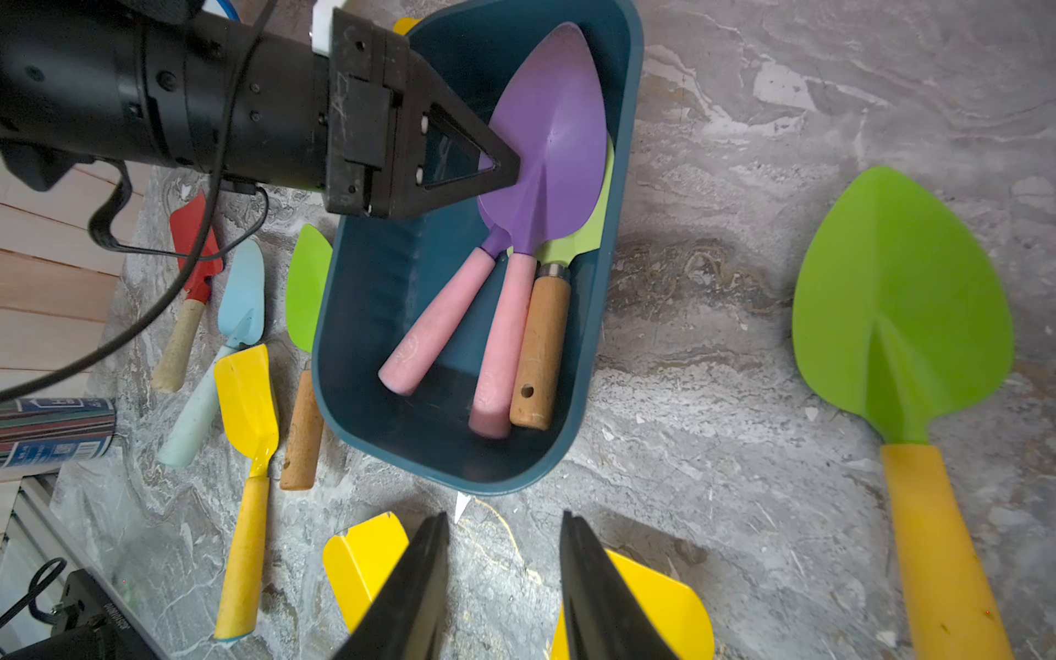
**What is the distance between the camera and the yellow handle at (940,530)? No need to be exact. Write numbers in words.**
Six inches.

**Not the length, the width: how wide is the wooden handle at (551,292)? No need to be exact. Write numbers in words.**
One inch.

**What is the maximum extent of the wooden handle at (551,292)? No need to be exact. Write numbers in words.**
Three inches.

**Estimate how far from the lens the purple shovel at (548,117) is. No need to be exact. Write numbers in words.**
Nine inches.

